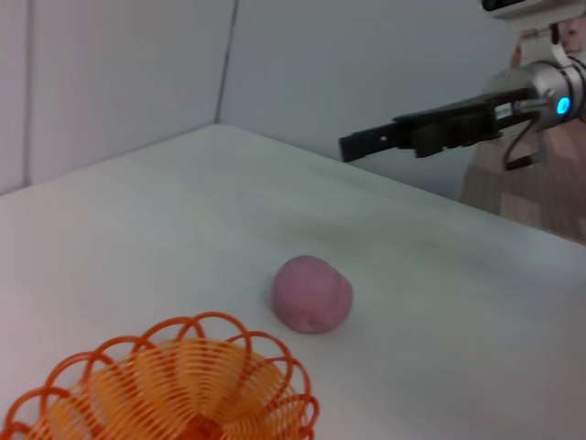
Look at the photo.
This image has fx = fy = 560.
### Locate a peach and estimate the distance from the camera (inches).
(x=311, y=293), 16 inches

